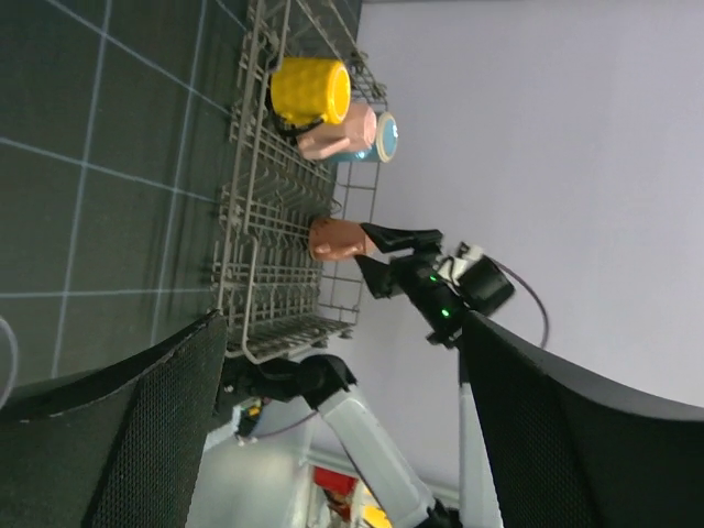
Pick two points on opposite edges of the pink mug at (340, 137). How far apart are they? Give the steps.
Real size ≈ 12.4 cm
Opposite edges: (307, 159), (376, 115)
Size in pixels = √((376 − 307)² + (159 − 115)²) = 82 px
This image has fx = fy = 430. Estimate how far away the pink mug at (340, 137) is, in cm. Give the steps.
Distance = focal length × real size / size in pixels = 430 × 12.4 / 82 = 65.0 cm
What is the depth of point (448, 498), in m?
0.826
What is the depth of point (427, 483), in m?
0.855
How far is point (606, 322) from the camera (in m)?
0.778
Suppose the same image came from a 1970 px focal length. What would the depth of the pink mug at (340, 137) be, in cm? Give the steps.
Distance = focal length × real size / size in pixels = 1970 × 12.4 / 82 = 297.9 cm
